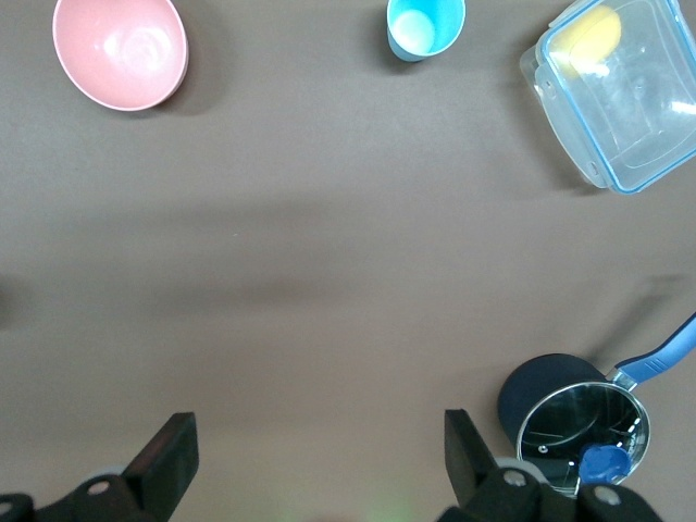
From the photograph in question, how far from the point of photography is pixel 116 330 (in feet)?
1.86

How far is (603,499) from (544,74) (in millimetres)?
449

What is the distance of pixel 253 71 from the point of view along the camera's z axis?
485 mm

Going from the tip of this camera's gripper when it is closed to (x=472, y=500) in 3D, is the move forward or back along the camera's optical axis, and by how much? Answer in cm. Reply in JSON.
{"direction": "back", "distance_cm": 6.9}

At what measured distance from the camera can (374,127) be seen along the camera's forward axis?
0.51m

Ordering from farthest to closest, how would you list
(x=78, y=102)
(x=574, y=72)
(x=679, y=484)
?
1. (x=679, y=484)
2. (x=78, y=102)
3. (x=574, y=72)

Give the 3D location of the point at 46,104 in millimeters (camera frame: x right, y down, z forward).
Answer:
(-358, -186, 490)

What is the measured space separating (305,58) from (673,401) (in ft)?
2.29

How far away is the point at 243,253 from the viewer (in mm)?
543

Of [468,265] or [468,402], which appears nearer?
[468,265]

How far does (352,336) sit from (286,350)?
0.09m

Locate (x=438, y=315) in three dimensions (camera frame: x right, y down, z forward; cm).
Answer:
(11.9, 7.2, 57.1)

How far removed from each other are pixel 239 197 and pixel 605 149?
426mm

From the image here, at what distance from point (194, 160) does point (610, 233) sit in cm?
53.8

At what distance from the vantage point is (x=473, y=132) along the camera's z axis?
508 millimetres

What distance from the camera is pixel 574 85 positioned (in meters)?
0.43

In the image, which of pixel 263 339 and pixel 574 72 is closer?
pixel 574 72

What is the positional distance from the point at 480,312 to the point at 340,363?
204 mm

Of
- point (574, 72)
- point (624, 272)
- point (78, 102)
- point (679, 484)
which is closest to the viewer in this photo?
point (574, 72)

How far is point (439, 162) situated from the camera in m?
0.52

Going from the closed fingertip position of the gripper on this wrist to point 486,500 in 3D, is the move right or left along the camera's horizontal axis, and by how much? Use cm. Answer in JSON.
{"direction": "right", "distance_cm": 4.2}

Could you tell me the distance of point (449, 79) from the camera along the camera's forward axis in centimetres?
49.2

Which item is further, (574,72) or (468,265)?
(468,265)

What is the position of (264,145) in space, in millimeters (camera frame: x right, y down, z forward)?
(-104, -142, 507)

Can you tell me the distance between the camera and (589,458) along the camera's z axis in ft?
1.68

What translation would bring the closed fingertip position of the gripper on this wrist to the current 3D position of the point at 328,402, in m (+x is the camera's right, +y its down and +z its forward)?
(-0.020, 0.142, 0.440)

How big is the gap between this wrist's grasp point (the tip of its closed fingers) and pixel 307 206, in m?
0.39
